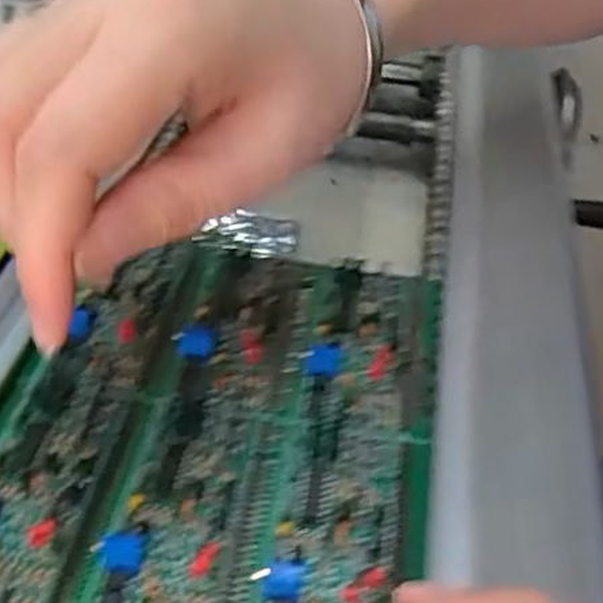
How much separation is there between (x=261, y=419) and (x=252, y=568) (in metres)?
0.05

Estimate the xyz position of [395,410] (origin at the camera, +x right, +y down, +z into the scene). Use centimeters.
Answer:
(2.9, 3.4, 27.1)

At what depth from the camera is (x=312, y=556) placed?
22.2cm

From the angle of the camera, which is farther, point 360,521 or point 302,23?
point 360,521

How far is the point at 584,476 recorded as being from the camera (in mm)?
241

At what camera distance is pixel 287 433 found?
10.15 inches

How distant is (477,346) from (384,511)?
0.237ft

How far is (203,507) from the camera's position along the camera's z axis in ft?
0.77

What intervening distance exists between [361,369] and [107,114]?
13.8cm

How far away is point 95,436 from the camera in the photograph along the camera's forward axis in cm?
25.1

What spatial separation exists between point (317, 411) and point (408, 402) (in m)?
0.03

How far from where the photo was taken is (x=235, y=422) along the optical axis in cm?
26.0

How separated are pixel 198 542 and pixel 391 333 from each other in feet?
0.35

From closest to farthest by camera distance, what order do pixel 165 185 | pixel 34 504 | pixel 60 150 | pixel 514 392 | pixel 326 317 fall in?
1. pixel 60 150
2. pixel 165 185
3. pixel 34 504
4. pixel 514 392
5. pixel 326 317

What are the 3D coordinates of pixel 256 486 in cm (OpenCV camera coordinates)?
(-1.3, 5.1, 24.1)

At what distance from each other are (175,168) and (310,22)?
5.0 cm

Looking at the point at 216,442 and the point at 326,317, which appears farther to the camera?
the point at 326,317

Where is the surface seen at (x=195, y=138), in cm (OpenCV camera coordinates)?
(-2.4, -3.6, 19.8)

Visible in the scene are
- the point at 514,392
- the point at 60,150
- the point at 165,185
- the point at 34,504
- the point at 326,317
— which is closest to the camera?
the point at 60,150

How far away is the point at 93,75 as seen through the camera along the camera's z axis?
17.3cm

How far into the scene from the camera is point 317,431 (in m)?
0.26

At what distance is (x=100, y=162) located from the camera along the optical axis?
17.2 cm

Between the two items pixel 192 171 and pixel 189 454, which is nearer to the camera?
pixel 192 171
